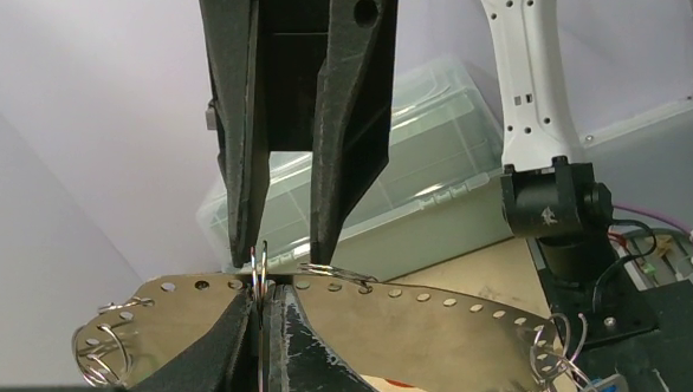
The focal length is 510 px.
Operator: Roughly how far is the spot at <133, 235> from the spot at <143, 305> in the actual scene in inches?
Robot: 36.1 inches
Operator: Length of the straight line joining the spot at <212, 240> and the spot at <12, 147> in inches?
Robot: 18.4 inches
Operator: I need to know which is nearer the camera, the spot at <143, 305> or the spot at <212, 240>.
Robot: the spot at <143, 305>
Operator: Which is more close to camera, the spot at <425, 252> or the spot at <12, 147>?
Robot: the spot at <425, 252>
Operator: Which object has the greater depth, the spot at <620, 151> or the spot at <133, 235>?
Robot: the spot at <133, 235>
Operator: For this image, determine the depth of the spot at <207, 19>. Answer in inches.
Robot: 6.4 inches
